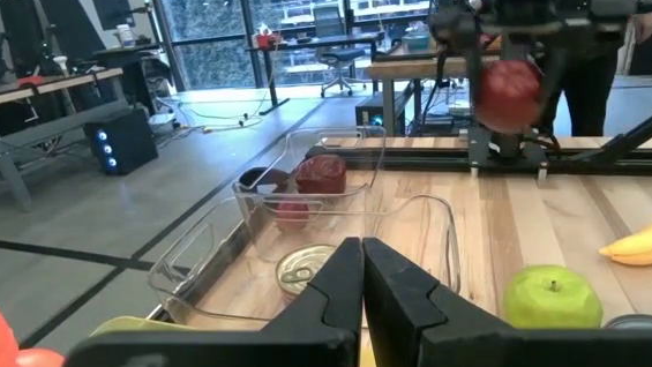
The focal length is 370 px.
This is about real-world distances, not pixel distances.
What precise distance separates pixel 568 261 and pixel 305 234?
0.33 metres

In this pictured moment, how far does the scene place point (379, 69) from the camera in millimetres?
1898

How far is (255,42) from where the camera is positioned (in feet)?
15.07

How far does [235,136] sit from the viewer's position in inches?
155.80

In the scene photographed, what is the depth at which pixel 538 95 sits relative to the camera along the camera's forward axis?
365 millimetres

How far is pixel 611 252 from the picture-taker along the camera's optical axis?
40.6cm

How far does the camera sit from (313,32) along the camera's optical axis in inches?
184.14

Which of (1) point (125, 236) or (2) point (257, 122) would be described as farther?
(2) point (257, 122)

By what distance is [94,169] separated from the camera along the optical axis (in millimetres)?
3541

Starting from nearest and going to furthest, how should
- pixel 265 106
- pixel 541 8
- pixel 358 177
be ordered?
pixel 541 8 → pixel 358 177 → pixel 265 106

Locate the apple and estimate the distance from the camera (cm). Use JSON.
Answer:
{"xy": [510, 90], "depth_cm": 36.9}

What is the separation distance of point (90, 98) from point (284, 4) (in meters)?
2.52

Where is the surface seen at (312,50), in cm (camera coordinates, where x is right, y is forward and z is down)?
(-17.4, 469.5, -166.6)

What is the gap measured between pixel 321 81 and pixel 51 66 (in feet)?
9.30

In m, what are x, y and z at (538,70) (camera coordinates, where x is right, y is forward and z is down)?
(0.213, 0.371, -0.113)

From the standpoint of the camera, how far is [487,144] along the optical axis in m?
0.69

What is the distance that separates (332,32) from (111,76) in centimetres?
251.2

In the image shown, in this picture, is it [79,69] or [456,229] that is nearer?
[456,229]
